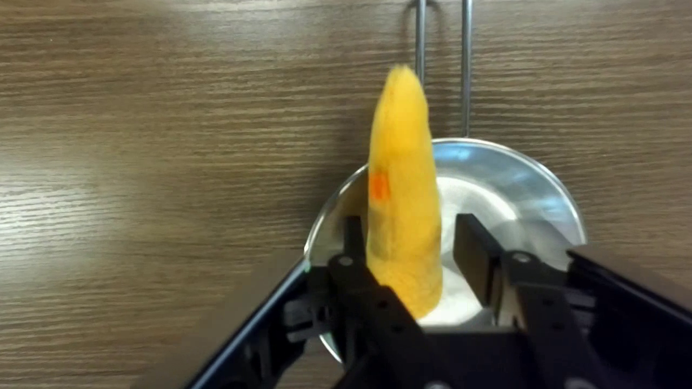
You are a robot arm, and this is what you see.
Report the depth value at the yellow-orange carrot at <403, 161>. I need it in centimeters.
14.7 centimeters.
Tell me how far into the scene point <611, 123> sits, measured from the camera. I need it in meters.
0.195 meters.
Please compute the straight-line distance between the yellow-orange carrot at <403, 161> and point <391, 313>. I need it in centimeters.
6.9 centimeters.
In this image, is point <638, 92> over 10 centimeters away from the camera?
Yes.
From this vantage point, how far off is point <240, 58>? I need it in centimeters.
18.9 centimeters.
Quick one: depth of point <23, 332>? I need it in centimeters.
23.4 centimeters.
